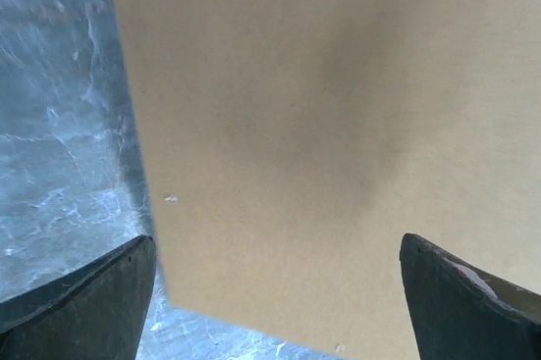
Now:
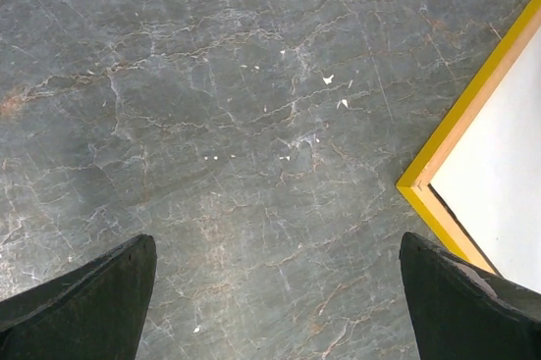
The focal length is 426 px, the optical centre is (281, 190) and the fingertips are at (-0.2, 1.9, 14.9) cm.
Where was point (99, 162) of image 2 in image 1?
[61, 133]
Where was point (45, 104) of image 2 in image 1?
out of view
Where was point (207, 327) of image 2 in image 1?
[167, 324]
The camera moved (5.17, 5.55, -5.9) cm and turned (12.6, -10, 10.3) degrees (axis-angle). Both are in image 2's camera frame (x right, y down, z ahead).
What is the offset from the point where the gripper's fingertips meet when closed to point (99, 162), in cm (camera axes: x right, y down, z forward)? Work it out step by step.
Match in image 1: (61, 133)
Lens distortion: small
Without the rotation = (61, 133) rotated by (-12.6, 10, -10.3) degrees = (149, 259)
Shift in y = 259 - 162 = 97 px
Pixels from centre = 259 - 190 = 69 px
Depth = (focal length * move down - pixels from centre * move ahead) / shift = (426 * 5.55 - 69 * (-5.9)) / 97 = (2364.3 - (-407.1)) / 97 = 2771.4 / 97 = 28.6 cm
Right of the camera = (x - centre x) * depth / focal length = (99 - 281) * 28.6 / 426 = -12.2 cm
Down from the camera = (y - centre y) * depth / focal length = (162 - 190) * 28.6 / 426 = -1.9 cm
Offset = (right, down, depth) - fingertips = (-12.2, -1.9, 28.6) - (-0.2, 1.9, 14.9) = (-12.0, -3.8, 13.7) cm
If I closed now, would that point be between the fingertips? no
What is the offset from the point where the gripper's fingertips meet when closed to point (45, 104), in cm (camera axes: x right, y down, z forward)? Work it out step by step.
Match in image 1: out of view, so can't triangulate
Estimated depth ~ 26.8 cm
Right of the camera ~ -15.0 cm
Down from the camera ~ -5.5 cm
Offset = (right, down, depth) - fingertips = (-15.0, -5.5, 26.8) - (-0.2, 1.9, 14.9) = (-14.8, -7.4, 11.9) cm
If I closed now, would that point be between the fingertips? no
